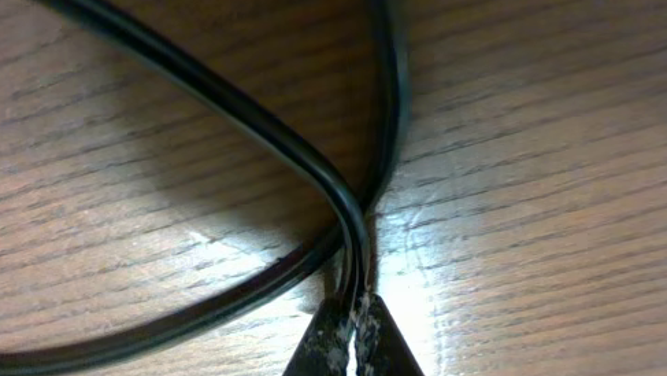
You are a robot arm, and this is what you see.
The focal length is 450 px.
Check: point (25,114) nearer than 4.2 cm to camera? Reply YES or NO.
NO.
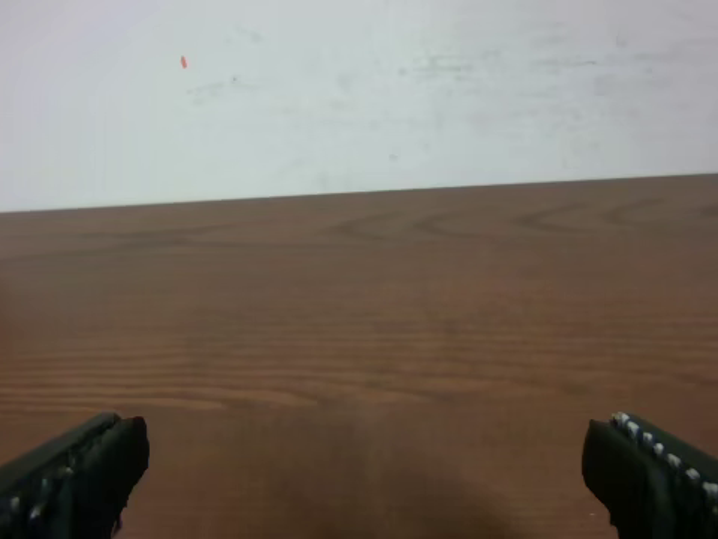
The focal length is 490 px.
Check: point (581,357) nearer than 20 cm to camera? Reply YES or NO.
NO.
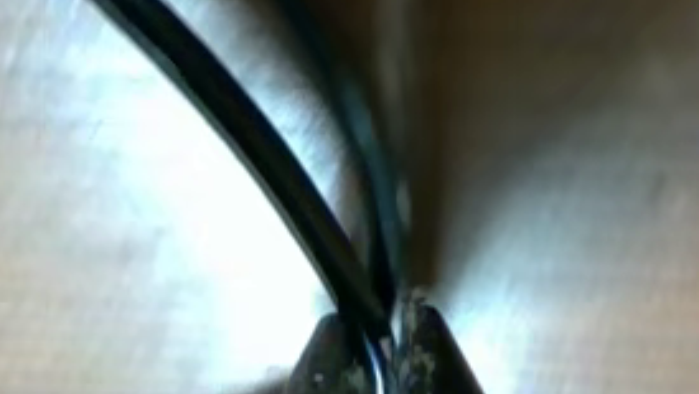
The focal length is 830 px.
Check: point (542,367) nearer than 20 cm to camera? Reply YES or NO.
YES.
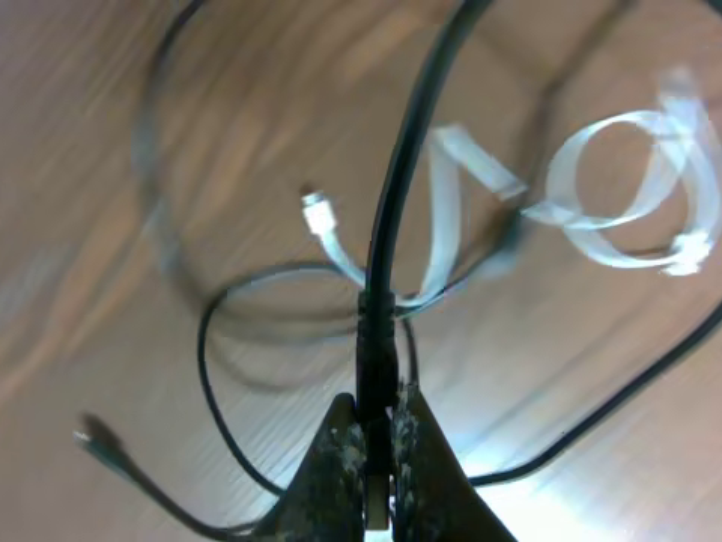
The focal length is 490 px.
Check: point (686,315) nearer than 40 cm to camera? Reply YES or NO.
YES.
